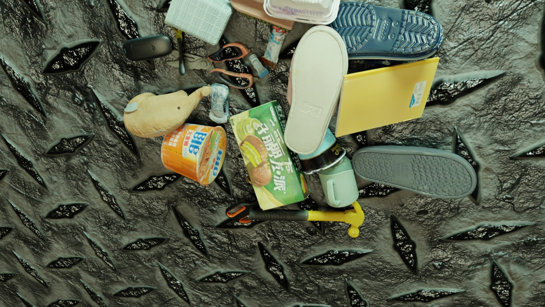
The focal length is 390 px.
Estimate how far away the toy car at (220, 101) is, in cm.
94.1
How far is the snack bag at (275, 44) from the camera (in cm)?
83.4
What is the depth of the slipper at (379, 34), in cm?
75.2
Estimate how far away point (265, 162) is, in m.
0.890
